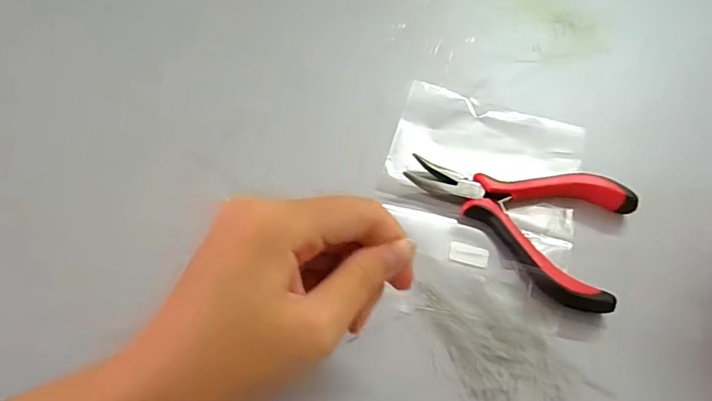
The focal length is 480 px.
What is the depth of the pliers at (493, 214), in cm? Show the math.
Opposite edges: (412, 155), (637, 204)
Actual span across the view ≈ 12.5 cm
Apparent span = √((637 − 412)² + (204 − 155)²) = 230 px
Distance from the camera = focal length × actual span ÷ apparent span = 480 × 12.5 ÷ 230 = 26.1 cm
